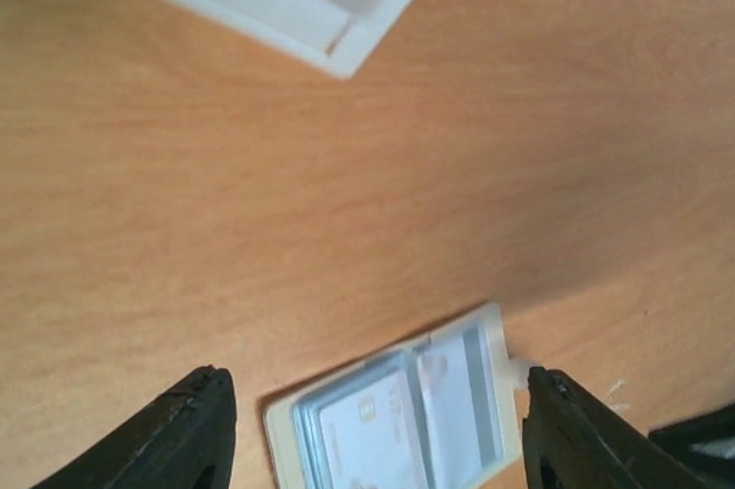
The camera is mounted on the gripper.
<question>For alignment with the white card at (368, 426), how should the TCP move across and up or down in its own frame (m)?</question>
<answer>0.006 m to the left / 0.154 m down.</answer>
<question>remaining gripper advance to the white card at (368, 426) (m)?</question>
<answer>About 0.133 m.</answer>
